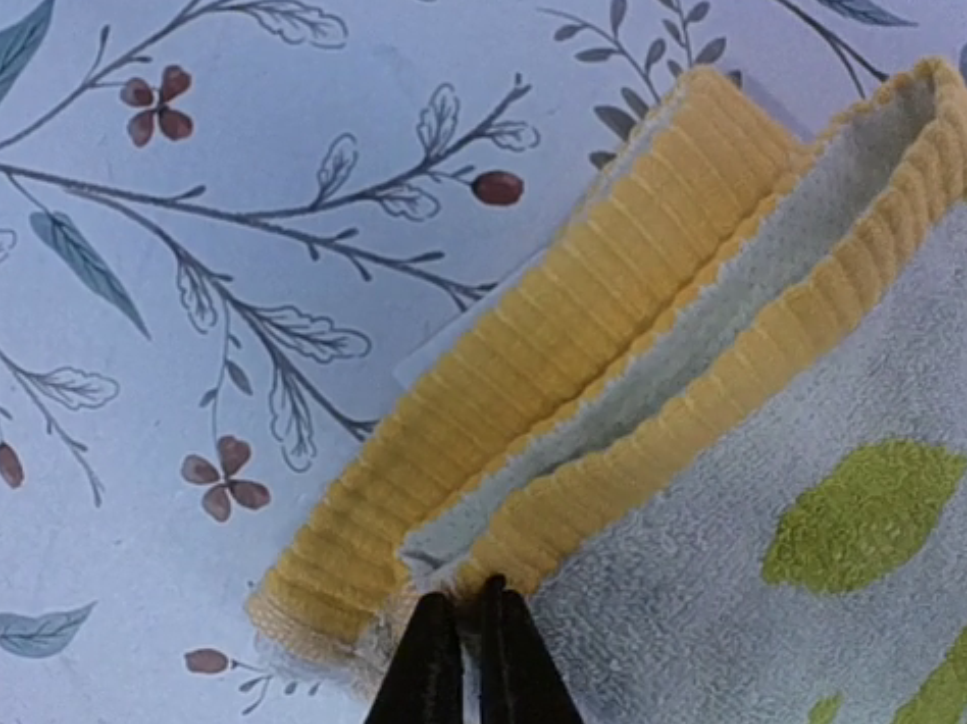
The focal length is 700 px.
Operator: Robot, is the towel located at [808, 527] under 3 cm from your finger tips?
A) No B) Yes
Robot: A) No
